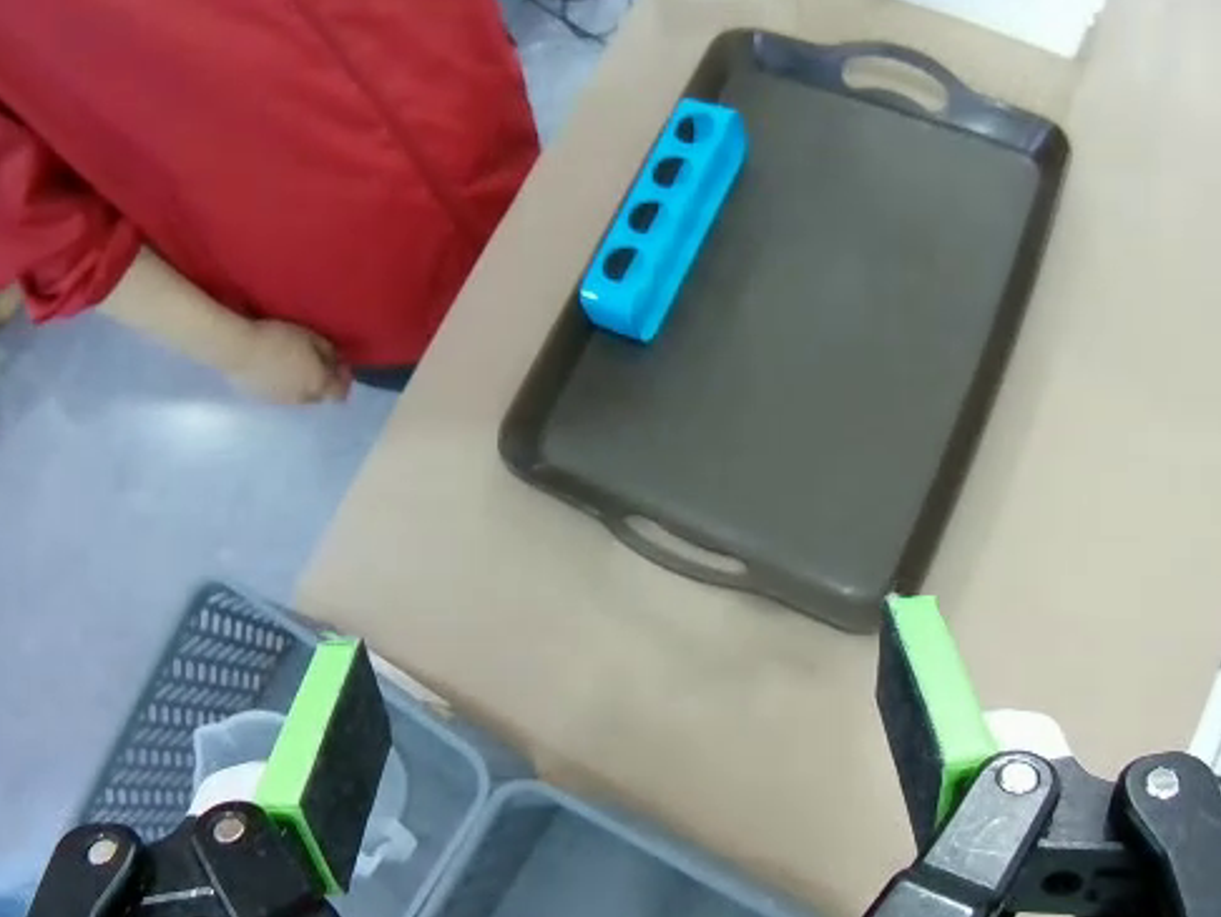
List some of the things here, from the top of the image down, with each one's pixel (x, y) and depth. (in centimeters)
blue tube rack: [639, 267], 58.3 cm
dark brown tray: [807, 415], 57.4 cm

